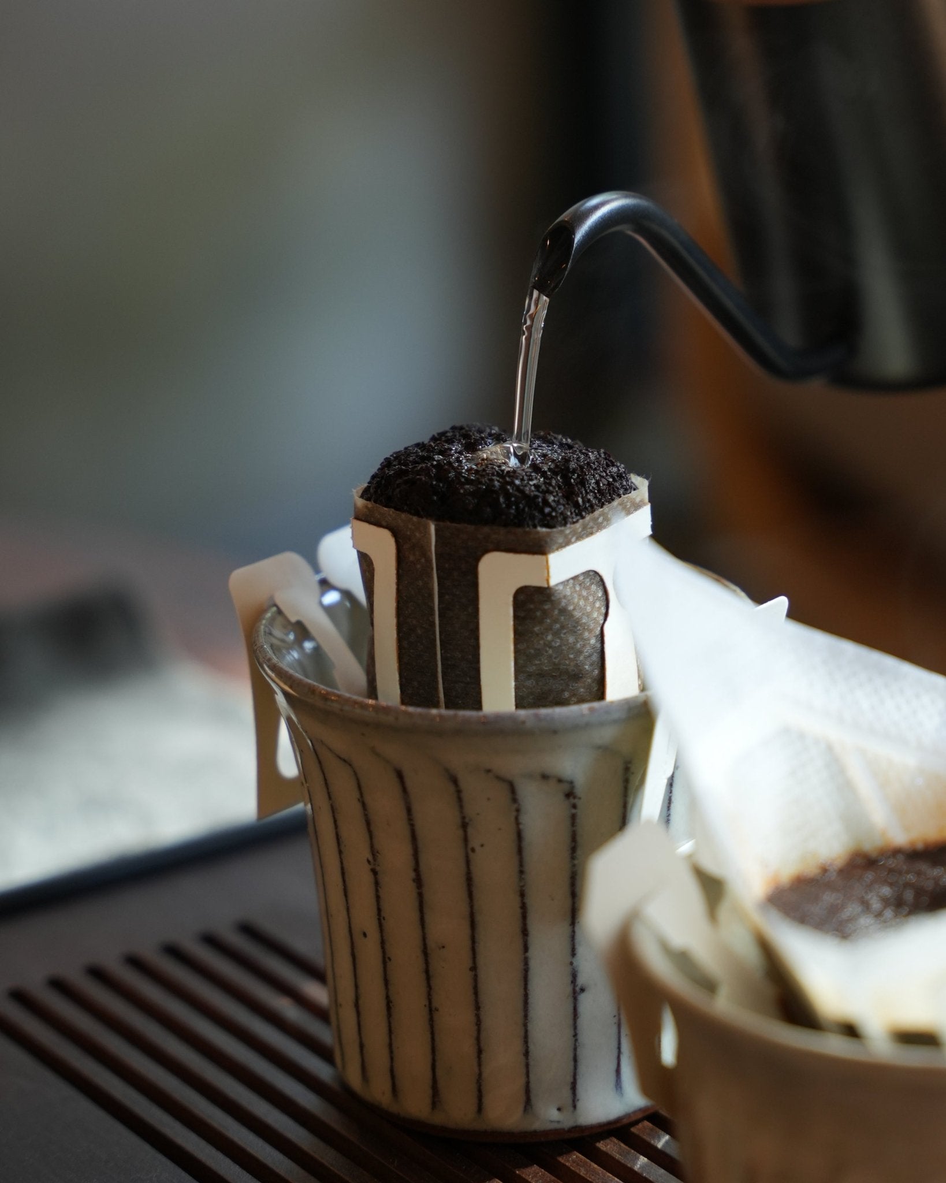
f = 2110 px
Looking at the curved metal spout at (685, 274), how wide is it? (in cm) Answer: 0.9
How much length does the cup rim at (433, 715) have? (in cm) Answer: 7.5
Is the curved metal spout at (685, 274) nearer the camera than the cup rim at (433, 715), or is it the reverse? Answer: cup rim
